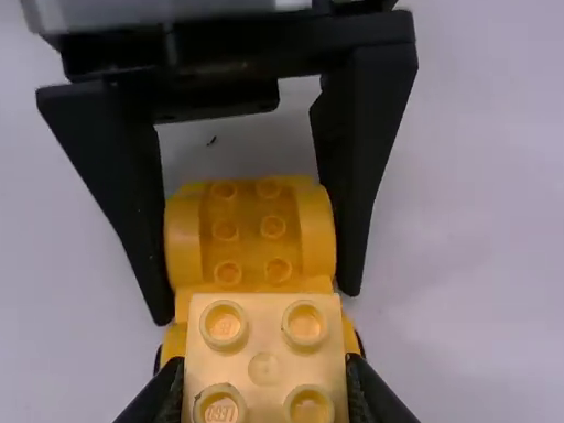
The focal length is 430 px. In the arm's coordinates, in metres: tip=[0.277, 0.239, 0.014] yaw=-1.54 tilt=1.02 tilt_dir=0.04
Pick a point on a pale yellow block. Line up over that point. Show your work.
Pale yellow block: at (263, 398)
Spot straight below the gripper: (267, 380)
Offset right in the picture ≈ 0.000 m
Offset up in the picture ≈ -0.006 m
Picture right, in the arm's axes = (cos(yaw), sin(yaw)) = (cos(-1.54), sin(-1.54)) = (0.031, -1.000)
Picture up, in the arm's axes = (-sin(yaw), cos(yaw)) = (1.000, 0.031)
Move = offset right × picture right + offset up × picture up = 0.000 × (0.031, -1.000) + (-0.006) × (1.000, 0.031) = (-0.006, 0.000) m
New position = tip + move = (0.277, 0.239) + (-0.006, 0.000) = (0.271, 0.239) m
Distance to move = √((-0.006)² + 0.000²) = 0.006 m
Already lined up (within 0.02 m)? 0.006 < 0.02, so yes
